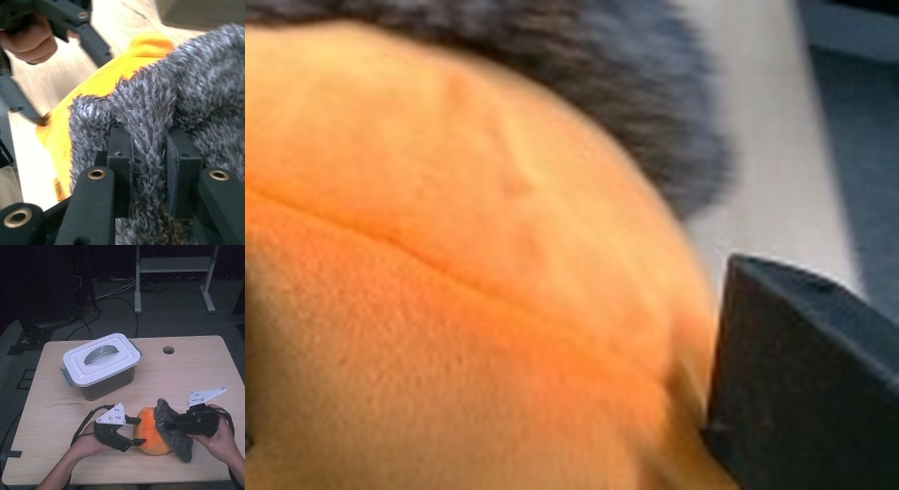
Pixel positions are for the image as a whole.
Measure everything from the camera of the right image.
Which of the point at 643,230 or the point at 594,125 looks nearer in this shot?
the point at 643,230

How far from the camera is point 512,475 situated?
0.102 m

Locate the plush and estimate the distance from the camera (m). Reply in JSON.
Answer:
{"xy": [434, 279], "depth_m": 0.109}

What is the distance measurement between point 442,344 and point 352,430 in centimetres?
1.4

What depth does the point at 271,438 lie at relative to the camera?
9.4cm

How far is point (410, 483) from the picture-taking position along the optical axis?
0.095 m

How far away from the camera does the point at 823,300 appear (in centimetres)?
9.6

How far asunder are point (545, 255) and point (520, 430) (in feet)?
0.081

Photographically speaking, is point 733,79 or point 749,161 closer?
point 749,161

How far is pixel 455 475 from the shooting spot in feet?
0.313

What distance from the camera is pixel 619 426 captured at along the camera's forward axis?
0.101 meters

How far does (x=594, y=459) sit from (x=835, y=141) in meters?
1.373

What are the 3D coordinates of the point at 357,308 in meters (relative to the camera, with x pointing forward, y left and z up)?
(0.091, 0.023, -0.007)

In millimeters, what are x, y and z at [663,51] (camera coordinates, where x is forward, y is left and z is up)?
(142, -13, 30)

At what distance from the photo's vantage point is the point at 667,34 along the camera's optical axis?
144mm

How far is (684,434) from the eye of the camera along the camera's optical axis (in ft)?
0.371

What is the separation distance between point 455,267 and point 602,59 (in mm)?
41

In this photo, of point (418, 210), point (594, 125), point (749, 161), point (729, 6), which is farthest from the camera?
point (729, 6)
